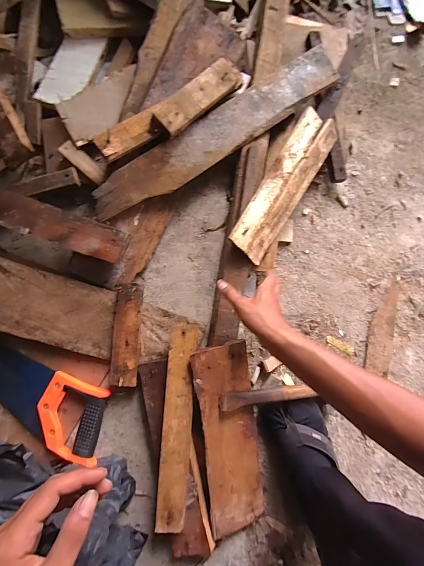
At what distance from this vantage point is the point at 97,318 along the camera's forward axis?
1.747ft

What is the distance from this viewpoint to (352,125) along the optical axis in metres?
0.69

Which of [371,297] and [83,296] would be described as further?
[371,297]

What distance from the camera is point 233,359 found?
0.52 meters

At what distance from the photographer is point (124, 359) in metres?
0.52

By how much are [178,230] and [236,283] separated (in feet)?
0.51

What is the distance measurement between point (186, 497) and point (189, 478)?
2.5 cm

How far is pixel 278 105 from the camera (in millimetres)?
585

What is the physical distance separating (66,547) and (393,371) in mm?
622

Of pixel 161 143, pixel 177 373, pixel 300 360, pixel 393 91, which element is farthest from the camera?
pixel 393 91

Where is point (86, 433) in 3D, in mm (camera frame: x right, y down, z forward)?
(-210, 251, 504)

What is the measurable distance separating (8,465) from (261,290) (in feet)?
1.44

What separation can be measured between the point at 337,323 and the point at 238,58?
0.57m

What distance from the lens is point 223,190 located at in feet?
2.00

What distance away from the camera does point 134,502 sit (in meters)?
0.52

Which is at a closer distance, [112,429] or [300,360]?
[300,360]

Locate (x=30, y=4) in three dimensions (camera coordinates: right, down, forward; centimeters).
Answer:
(-34.4, -52.7, 57.3)

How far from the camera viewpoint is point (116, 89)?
1.886ft

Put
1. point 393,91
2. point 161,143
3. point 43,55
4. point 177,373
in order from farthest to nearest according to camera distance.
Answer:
point 393,91 → point 43,55 → point 161,143 → point 177,373

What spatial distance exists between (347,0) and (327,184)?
0.48 m

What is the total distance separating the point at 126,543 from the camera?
18.51 inches

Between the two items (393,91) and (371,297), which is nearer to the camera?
(371,297)

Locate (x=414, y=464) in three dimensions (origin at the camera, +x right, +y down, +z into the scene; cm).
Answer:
(22.3, 20.0, 33.3)
